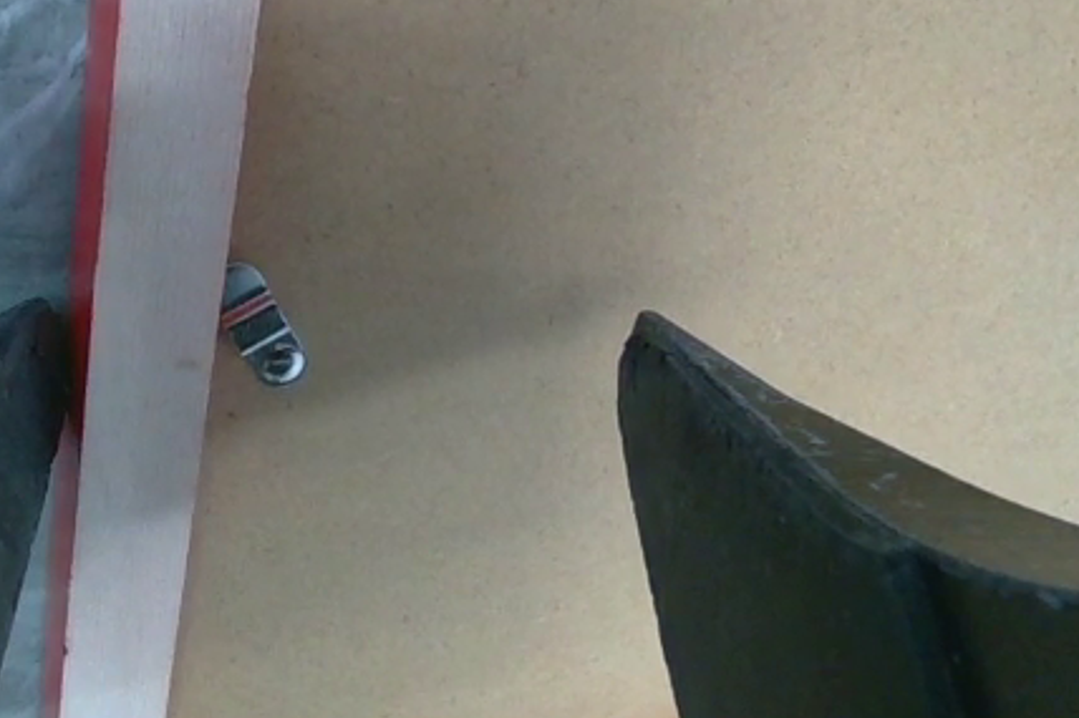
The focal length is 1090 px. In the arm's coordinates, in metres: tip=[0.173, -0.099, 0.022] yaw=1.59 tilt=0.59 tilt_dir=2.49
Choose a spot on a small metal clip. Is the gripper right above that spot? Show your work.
Small metal clip: pixel (260, 323)
Spot straight below the gripper: (310, 283)
Error right in the picture ≈ -0.008 m
Error up in the picture ≈ -0.005 m
Picture right, in the arm's axes = (cos(yaw), sin(yaw)) = (cos(1.59), sin(1.59)) = (-0.019, 1.000)
Picture up, in the arm's axes = (-sin(yaw), cos(yaw)) = (-1.000, -0.019)
Move = error right * picture right + error up * picture up = -0.008 * (-0.019, 1.000) + (-0.005) * (-1.000, -0.019) = (0.005, -0.008) m
Goal = tip + move = (0.173, -0.099) + (0.005, -0.008) = (0.178, -0.107) m
Distance to move = sqrt(0.005^2 + (-0.008)^2) = 0.009 m
Lined up (within 0.02 m)? 0.009 < 0.02, so yes
